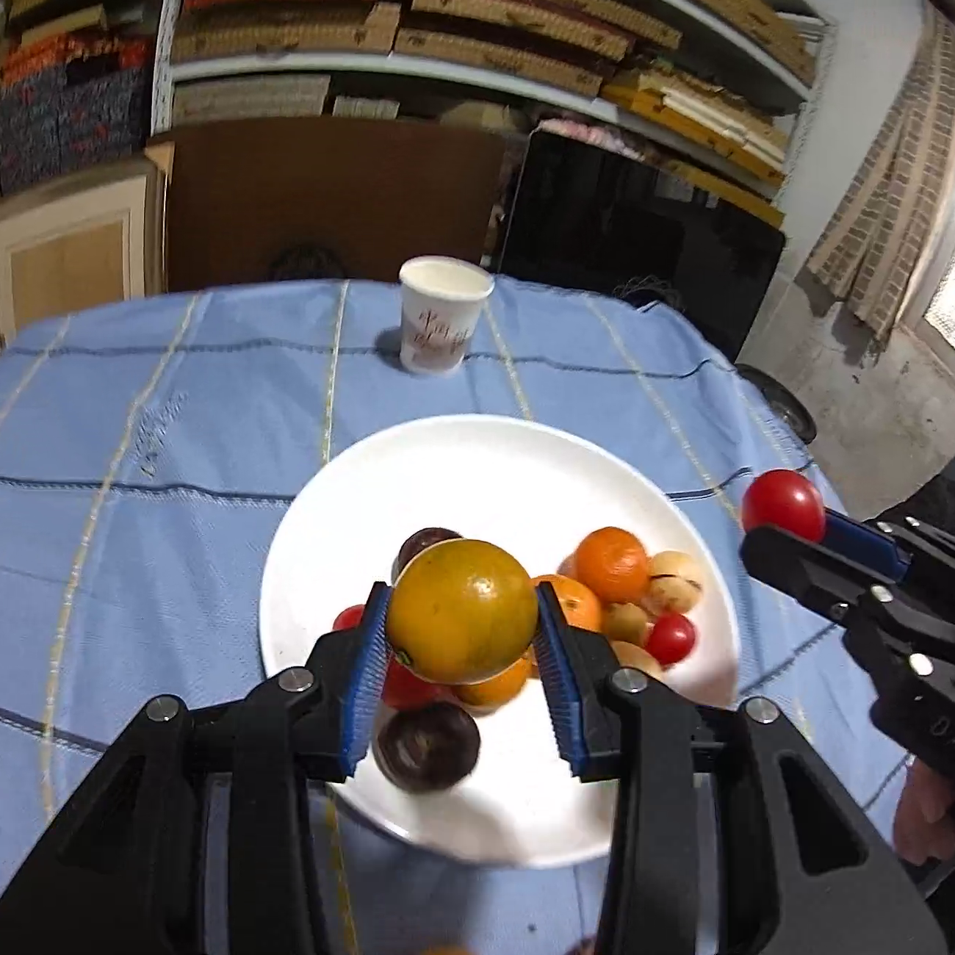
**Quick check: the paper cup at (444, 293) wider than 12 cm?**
Nope

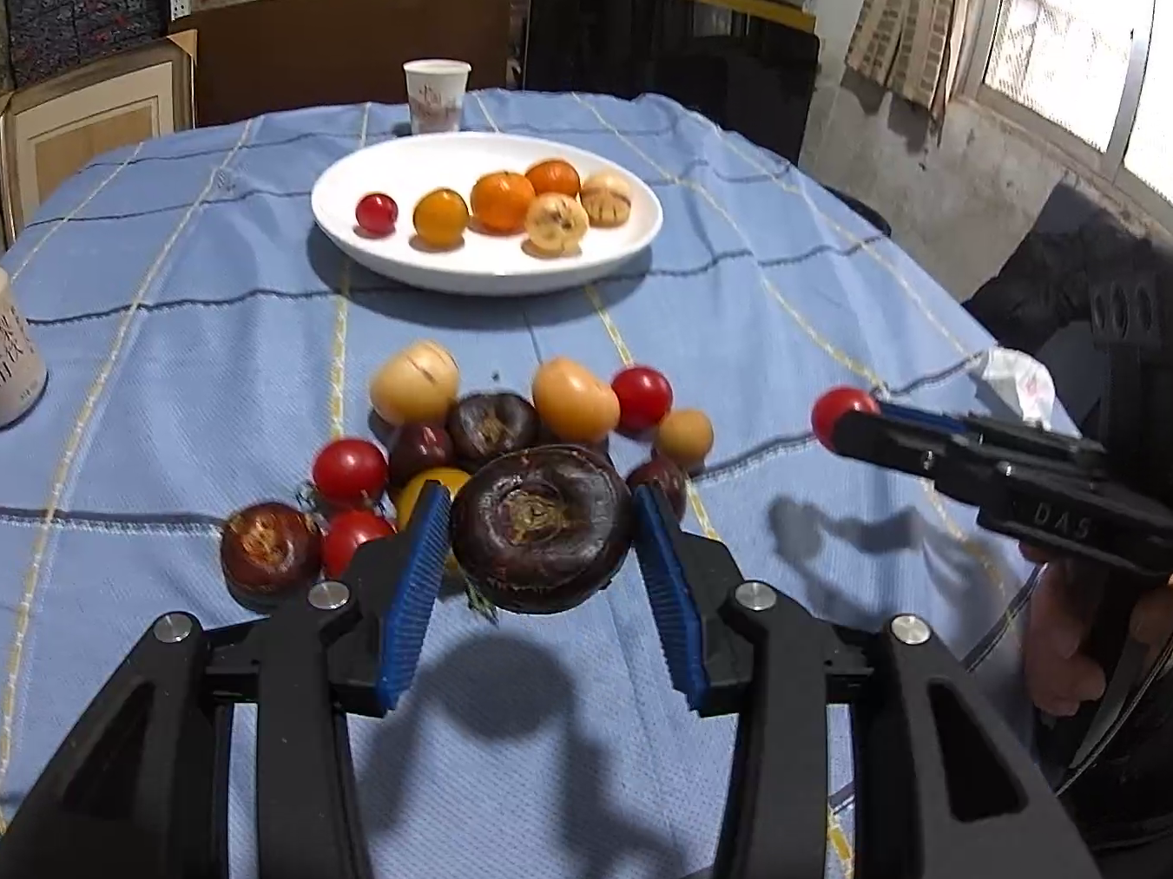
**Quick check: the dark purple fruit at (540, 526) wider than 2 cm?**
Yep

